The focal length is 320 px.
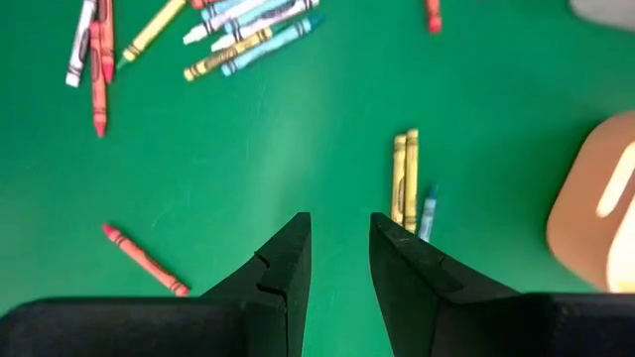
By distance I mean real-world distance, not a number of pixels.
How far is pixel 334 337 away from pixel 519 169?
20.0cm

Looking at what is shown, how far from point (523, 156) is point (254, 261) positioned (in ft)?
0.823

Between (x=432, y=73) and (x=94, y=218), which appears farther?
(x=94, y=218)

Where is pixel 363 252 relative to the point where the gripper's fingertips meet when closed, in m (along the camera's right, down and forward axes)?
(0.029, 0.041, 0.151)

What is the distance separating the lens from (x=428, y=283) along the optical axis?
0.208ft

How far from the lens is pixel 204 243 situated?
0.881 feet

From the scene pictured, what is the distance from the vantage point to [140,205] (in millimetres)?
271

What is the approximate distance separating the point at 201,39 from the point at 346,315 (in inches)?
10.01

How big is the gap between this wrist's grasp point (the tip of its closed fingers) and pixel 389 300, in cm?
2.9

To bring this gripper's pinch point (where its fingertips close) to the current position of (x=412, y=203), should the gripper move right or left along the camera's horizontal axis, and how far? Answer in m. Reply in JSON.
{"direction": "right", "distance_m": 0.065}

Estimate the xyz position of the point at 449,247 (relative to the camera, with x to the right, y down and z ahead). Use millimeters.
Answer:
(108, 55, 255)

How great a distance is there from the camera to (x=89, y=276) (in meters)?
0.277

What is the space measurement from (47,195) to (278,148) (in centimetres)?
20.7

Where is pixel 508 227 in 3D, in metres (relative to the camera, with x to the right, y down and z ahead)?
(0.152, 0.039, 0.251)

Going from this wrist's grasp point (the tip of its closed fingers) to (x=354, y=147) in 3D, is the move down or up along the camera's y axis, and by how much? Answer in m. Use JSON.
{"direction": "up", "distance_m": 0.043}

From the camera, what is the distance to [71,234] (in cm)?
27.6

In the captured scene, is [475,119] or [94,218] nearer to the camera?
[475,119]

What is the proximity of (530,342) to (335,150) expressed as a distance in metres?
0.223

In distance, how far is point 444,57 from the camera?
0.248 meters

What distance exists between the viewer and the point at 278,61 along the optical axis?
0.257 metres

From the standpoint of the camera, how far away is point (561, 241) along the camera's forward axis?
22.2 cm

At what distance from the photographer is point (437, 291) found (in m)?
0.060

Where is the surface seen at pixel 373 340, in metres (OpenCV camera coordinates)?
(0.048, 0.133, 0.263)

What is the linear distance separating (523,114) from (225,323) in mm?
279

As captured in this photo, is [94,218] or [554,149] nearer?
[554,149]
